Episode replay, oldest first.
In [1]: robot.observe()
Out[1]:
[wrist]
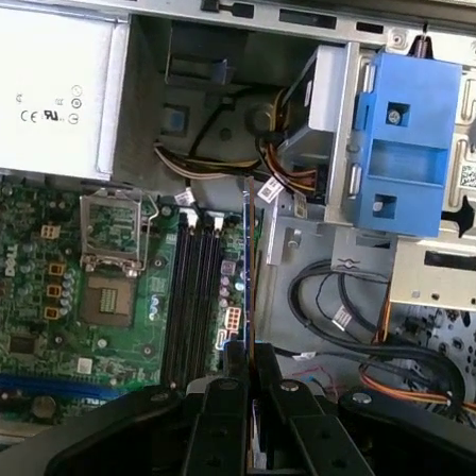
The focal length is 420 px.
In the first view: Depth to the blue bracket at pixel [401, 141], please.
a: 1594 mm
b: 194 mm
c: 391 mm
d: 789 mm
b: 194 mm
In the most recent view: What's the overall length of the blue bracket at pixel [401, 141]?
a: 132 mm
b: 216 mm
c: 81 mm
c: 81 mm
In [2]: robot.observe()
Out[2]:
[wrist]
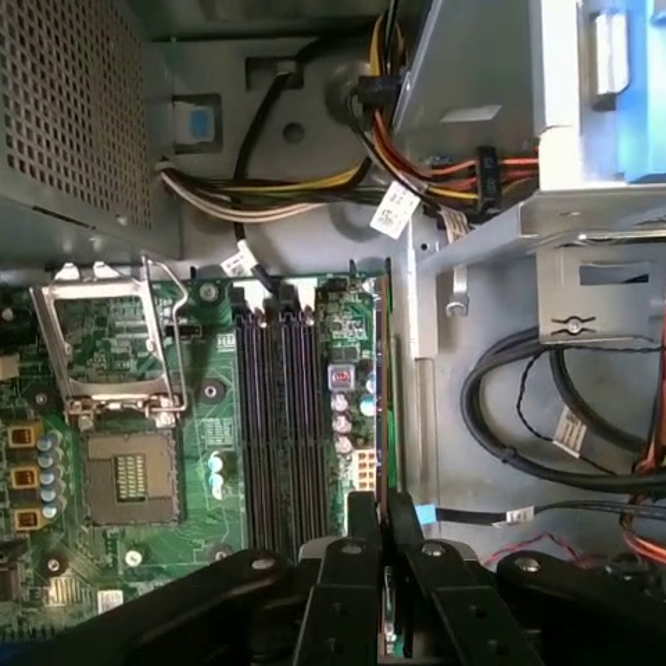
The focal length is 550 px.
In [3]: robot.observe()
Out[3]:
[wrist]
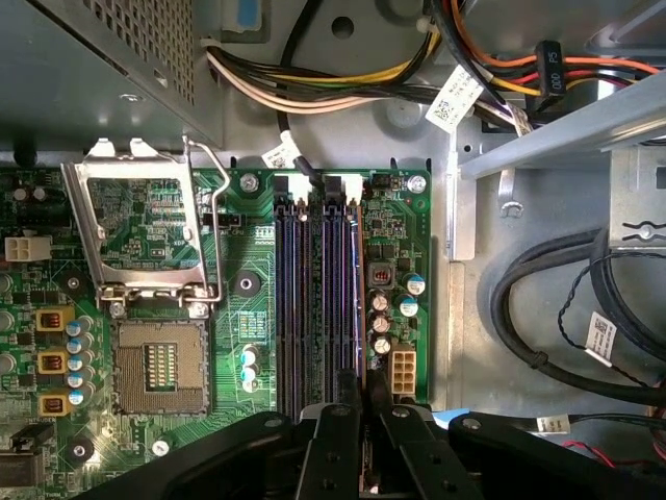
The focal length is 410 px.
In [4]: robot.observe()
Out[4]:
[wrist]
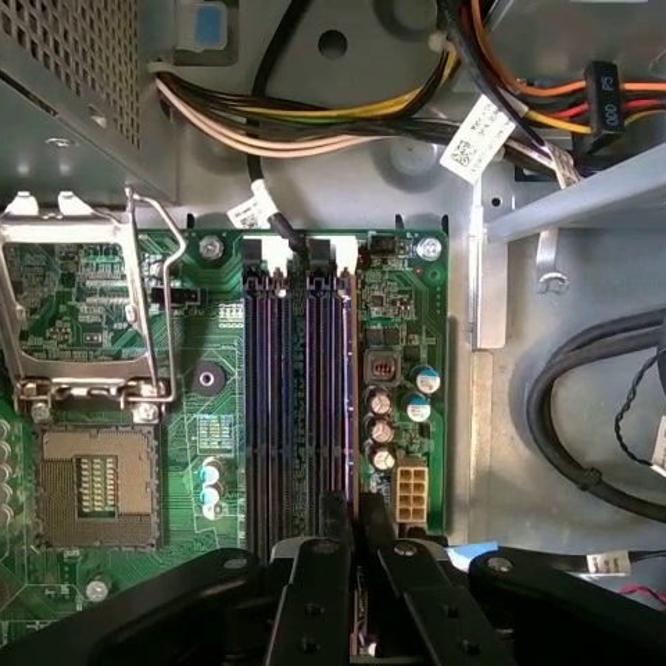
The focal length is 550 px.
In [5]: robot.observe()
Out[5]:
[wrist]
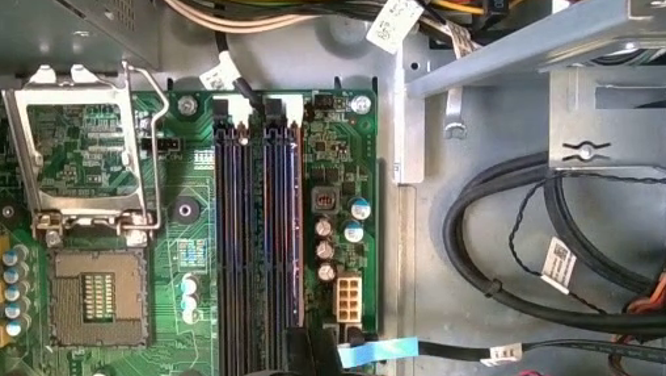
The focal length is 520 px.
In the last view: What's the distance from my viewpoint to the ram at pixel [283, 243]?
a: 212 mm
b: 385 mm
a: 212 mm
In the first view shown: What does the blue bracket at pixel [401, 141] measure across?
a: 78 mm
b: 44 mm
b: 44 mm
